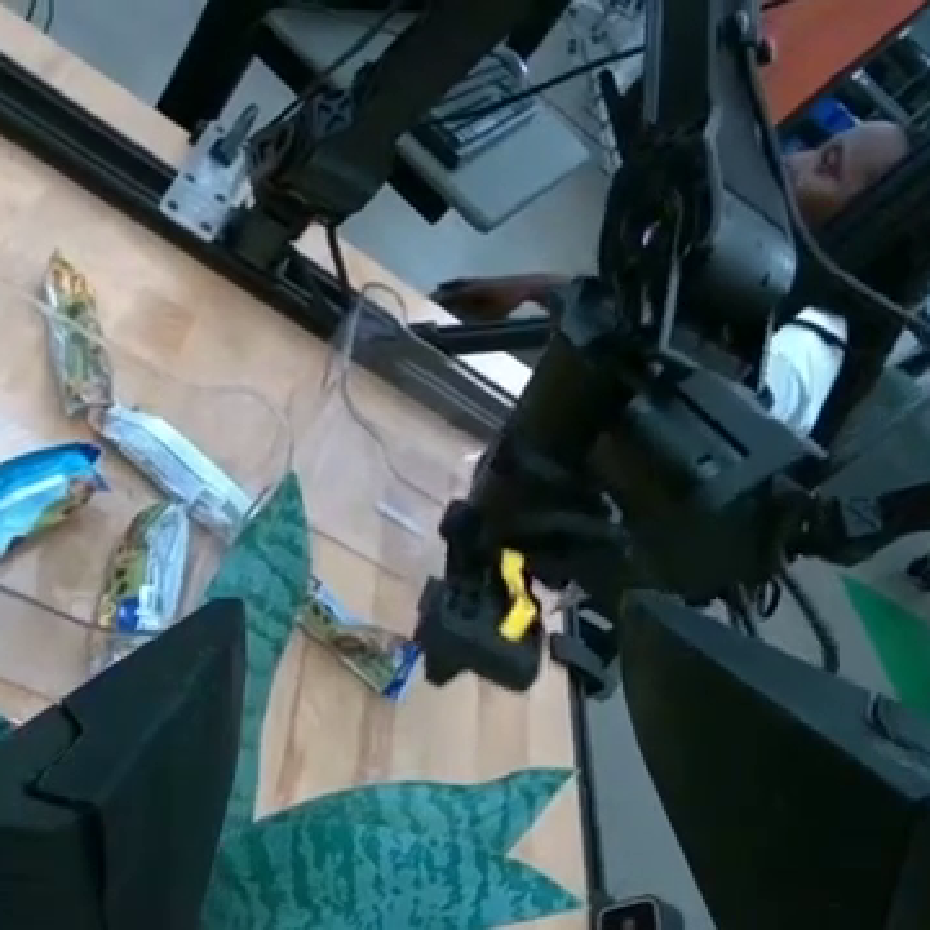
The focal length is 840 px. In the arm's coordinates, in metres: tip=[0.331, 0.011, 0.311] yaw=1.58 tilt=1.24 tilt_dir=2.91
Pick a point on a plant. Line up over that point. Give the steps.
Plant: pixel (386, 853)
Spot straight below the gripper: left of the image
Error right in the image ≈ 0.070 m
Error up in the image ≈ 0.020 m
Image right, in the arm's axes = (cos(yaw), sin(yaw)) = (cos(1.58), sin(1.58)) = (-0.009, 1.000)
Image up, in the arm's axes = (-sin(yaw), cos(yaw)) = (-1.000, -0.009)
Move = error right × image right + error up × image up = 0.070 × (-0.009, 1.000) + 0.020 × (-1.000, -0.009) = (-0.021, 0.070) m
Goal = tip + move = (0.331, 0.011) + (-0.021, 0.070) = (0.310, 0.081) m
Distance to move = √((-0.021)² + 0.070²) = 0.073 m
Already lined up (within 0.02 m)? 0.073 ≥ 0.02, so no
